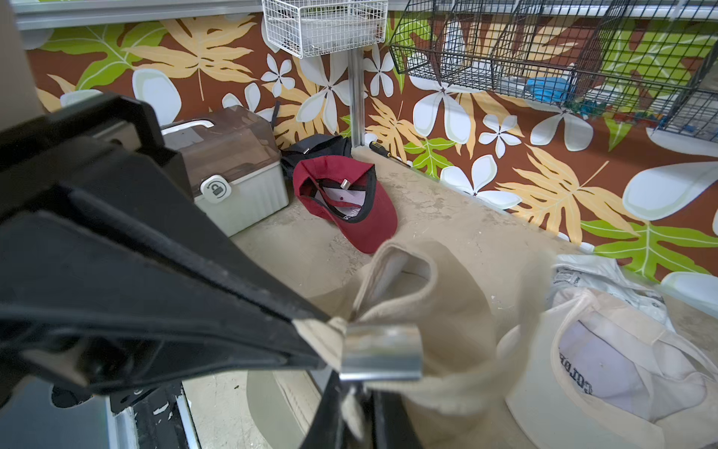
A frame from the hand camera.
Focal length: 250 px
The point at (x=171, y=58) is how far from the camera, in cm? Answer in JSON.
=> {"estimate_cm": 52.9}
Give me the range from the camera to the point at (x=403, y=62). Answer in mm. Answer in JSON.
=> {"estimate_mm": 676}
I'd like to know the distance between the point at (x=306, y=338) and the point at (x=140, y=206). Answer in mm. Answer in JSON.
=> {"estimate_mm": 56}
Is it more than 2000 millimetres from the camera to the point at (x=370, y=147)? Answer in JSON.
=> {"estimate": false}
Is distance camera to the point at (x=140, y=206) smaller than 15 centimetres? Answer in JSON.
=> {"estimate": true}
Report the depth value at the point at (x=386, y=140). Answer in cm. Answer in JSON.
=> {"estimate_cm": 88.5}
